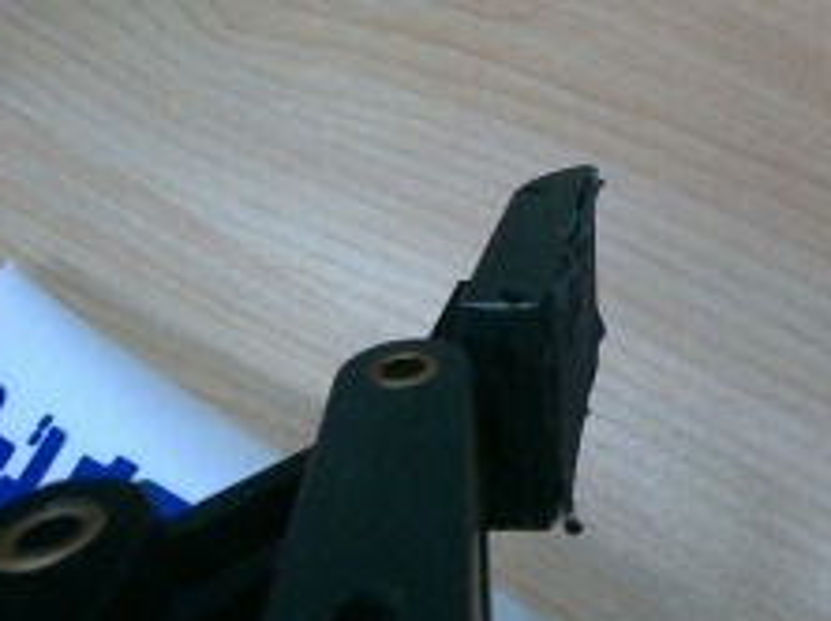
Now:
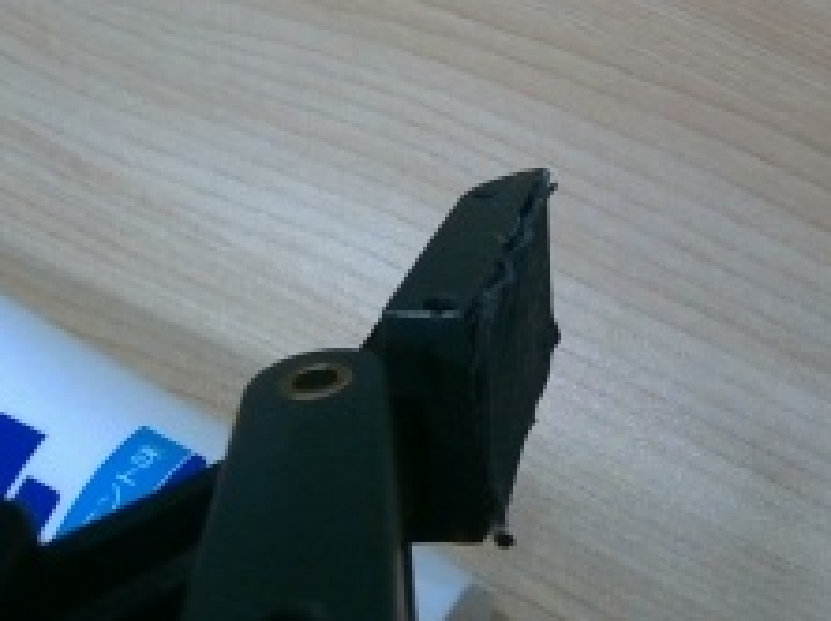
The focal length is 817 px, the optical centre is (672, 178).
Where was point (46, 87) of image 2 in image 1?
[167, 149]
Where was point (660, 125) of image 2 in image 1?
[757, 201]
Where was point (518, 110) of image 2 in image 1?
[618, 182]
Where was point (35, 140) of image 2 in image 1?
[156, 200]
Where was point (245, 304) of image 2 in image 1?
hidden
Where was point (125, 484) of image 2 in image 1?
hidden
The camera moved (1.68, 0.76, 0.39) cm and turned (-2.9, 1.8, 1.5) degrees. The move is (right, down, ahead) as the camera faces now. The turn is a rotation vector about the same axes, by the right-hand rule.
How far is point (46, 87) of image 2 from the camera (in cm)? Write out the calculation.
In image 1: (167, 149)
Lens distortion: small
Without the rotation = (167, 149) rotated by (2.9, -1.8, -1.5) degrees = (128, 120)
Parallax in x = 128 - 46 = 82 px
Pixels from centre = 128 - 672 = -544 px
Depth = (focal length * move right - pixels from centre * move ahead) / parallax = (817 * 1.68 - (-544) * 0.39) / 82 = (1372.56 - (-212.16)) / 82 = 1584.72 / 82 = 19.3 cm
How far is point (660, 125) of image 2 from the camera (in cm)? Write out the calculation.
In image 1: (757, 201)
Lens distortion: small
Without the rotation = (757, 201) rotated by (2.9, -1.8, -1.5) degrees = (731, 158)
Parallax in x = 731 - 660 = 71 px
Pixels from centre = 731 - 672 = 59 px
Depth = (focal length * move right - pixels from centre * move ahead) / parallax = (817 * 1.68 - 59 * 0.39) / 71 = (1372.56 - 23.01) / 71 = 1349.55 / 71 = 19.0 cm
